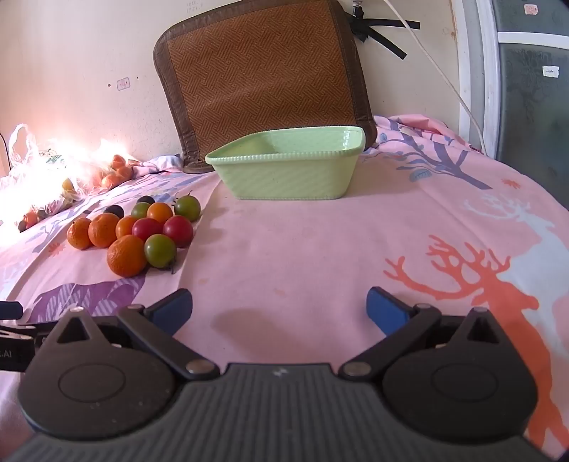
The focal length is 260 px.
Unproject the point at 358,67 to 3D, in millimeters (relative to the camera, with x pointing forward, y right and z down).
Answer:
(422, 153, -304)

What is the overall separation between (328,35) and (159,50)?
1.081 feet

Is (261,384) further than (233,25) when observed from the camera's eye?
No

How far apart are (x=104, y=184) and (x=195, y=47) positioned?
0.326 m

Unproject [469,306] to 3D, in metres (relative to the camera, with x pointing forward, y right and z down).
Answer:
(0.126, 0.117, 0.048)

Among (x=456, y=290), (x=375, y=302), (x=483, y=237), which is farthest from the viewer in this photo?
(x=483, y=237)

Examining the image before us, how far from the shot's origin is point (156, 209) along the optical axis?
0.245 metres

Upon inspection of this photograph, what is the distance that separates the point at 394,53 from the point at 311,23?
0.596ft

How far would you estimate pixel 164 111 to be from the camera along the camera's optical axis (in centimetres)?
48.0

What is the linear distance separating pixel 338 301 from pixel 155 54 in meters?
0.542

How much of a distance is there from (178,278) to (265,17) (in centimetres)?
46.8

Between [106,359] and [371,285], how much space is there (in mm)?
148

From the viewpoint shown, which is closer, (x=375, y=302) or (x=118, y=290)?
(x=375, y=302)

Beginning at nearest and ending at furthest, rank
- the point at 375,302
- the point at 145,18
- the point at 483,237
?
the point at 375,302 < the point at 483,237 < the point at 145,18

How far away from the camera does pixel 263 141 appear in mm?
393

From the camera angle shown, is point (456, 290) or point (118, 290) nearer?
point (456, 290)

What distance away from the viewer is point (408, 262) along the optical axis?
16.8 cm

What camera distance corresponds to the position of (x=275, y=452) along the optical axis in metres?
0.033

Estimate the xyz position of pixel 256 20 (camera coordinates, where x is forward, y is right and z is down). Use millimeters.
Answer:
(378, -39, -382)

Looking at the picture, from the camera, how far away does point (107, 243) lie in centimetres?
24.0

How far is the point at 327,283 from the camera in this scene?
166 mm

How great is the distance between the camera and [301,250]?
0.650 ft

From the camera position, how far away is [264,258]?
0.196 meters
